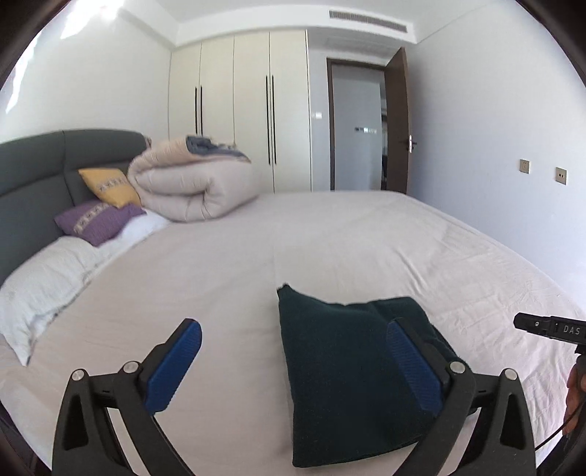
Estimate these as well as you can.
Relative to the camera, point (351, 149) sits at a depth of 3.327 m.
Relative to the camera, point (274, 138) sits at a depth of 2.212 m.
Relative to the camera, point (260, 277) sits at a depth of 0.511 m.
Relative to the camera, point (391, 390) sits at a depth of 0.201 m.
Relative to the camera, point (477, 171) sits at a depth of 1.251 m.
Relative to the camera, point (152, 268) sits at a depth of 0.574 m.
